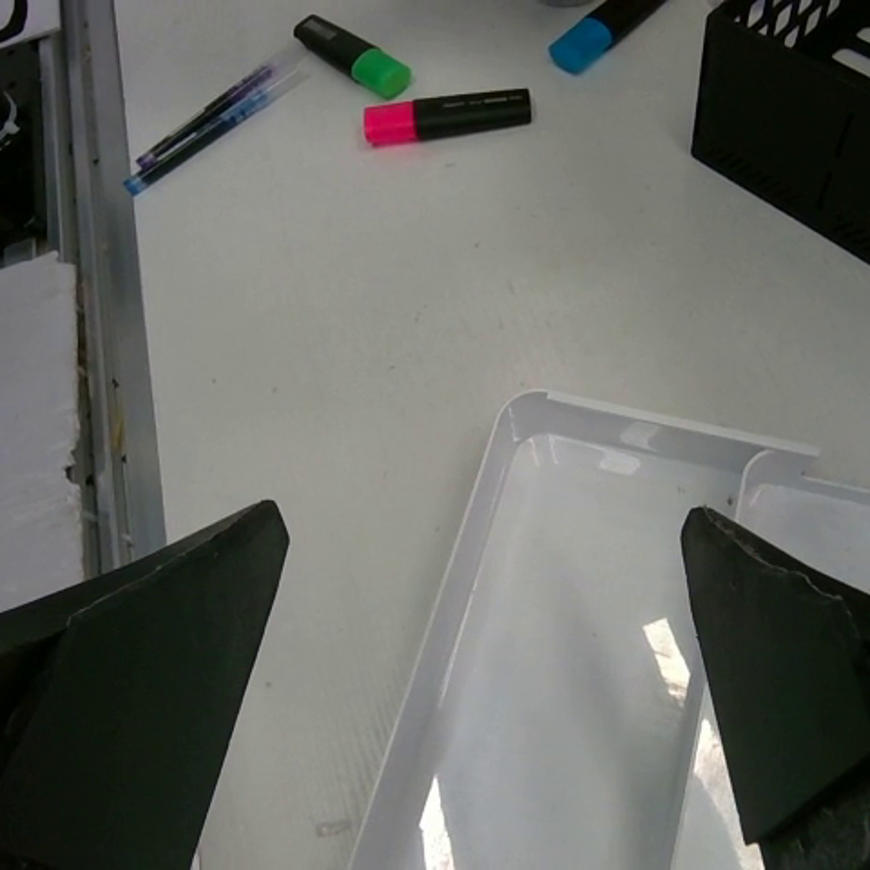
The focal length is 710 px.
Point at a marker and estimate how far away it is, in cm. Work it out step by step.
Location: (468, 113)
Opposite edges: (366, 127), (529, 104)
Size in the image = √((529 − 366)² + (127 − 104)²) = 165 px
True size ≈ 10.2 cm
Depth = focal length × true size ÷ size in the image = 710 × 10.2 ÷ 165 = 43.9 cm
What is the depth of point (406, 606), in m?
0.33
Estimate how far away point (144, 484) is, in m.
0.38
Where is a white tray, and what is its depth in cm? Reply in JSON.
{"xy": [553, 744], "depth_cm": 29.1}
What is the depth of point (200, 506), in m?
0.36
